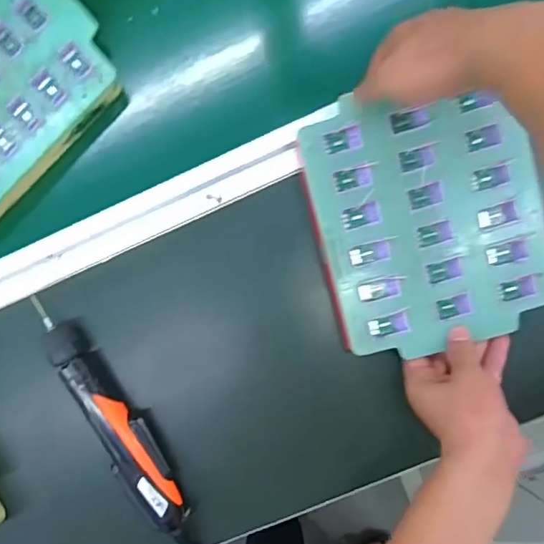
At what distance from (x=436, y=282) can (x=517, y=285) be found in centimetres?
6.7

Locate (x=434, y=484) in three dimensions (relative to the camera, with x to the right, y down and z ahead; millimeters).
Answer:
(113, 154, 377)

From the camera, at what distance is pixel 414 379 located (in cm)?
45.5

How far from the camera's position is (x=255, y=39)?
1.529m

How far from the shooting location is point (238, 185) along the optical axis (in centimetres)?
51.5

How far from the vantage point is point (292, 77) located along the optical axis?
5.261 feet

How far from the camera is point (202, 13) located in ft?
4.817

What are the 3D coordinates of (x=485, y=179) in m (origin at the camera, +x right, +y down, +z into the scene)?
(0.174, -0.070, 0.491)

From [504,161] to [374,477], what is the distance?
0.301 m

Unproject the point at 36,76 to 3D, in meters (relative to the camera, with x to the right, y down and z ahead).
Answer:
(-0.213, -0.167, 0.499)

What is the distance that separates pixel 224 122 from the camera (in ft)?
5.501

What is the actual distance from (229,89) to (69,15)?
3.806 feet

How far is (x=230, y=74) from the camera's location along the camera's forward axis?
1592mm

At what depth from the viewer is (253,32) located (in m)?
1.521

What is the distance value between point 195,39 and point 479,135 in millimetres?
1187

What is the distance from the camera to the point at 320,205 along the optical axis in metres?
0.483

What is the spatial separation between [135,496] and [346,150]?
0.357m

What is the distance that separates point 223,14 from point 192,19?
0.078 m
